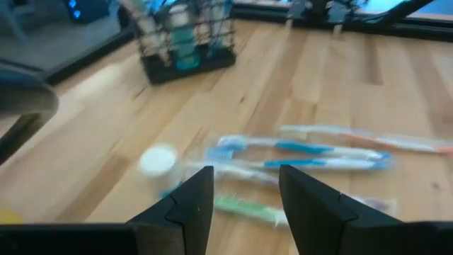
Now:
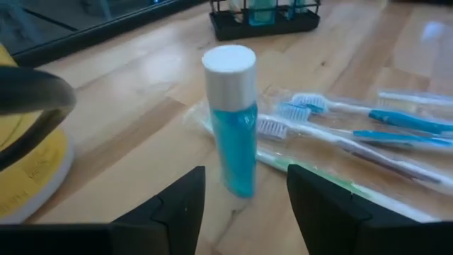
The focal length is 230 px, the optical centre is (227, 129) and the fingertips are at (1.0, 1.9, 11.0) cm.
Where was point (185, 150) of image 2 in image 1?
[138, 205]
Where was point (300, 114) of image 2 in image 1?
[225, 155]
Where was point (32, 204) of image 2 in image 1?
out of view
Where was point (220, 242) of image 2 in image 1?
out of view
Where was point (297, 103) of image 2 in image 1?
[222, 146]
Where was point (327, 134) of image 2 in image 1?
[245, 170]
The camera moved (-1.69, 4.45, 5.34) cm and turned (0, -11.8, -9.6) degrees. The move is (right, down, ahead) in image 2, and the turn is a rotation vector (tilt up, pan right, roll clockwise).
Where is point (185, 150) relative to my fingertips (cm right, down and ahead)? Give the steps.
Match in image 1: (138, 205)
Lens distortion: small
Without the rotation = (138, 205) rotated by (0, 11.8, 9.6) degrees = (178, 189)
Disparity in y = 189 - 150 = 39 px
Pixels from centre = 189 - 129 = 60 px
Depth = (focal length * move down - pixels from centre * move ahead) / disparity = (230 * 4.45 - 60 * 5.34) / 39 = (1023.5 - 320.4) / 39 = 703.1 / 39 = 18.0 cm
Right of the camera = (x - centre x) * depth / focal length = (185 - 227) * 18.0 / 230 = -3.3 cm
Down from the camera = (y - centre y) * depth / focal length = (150 - 129) * 18.0 / 230 = 1.6 cm
Offset = (right, down, depth) - fingertips = (-3.3, 1.6, 18.0) - (1.0, 1.9, 11.0) = (-4.3, -0.3, 7.0) cm
Is that point where the fingertips would close? no
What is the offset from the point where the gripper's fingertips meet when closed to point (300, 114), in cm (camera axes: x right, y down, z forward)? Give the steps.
Match in image 1: (225, 155)
Lens distortion: small
Without the rotation = (225, 155) rotated by (0, 11.8, 9.6) degrees = (268, 159)
Disparity in y = 159 - 114 = 45 px
Pixels from centre = 159 - 129 = 30 px
Depth = (focal length * move down - pixels from centre * move ahead) / disparity = (230 * 4.45 - 30 * 5.34) / 45 = (1023.5 - 160.2) / 45 = 863.3 / 45 = 19.2 cm
Right of the camera = (x - centre x) * depth / focal length = (300 - 227) * 19.2 / 230 = 6.1 cm
Down from the camera = (y - centre y) * depth / focal length = (114 - 129) * 19.2 / 230 = -1.3 cm
Offset = (right, down, depth) - fingertips = (6.1, -1.3, 19.2) - (1.0, 1.9, 11.0) = (5.1, -3.2, 8.2) cm
Is that point where the fingertips would close? no
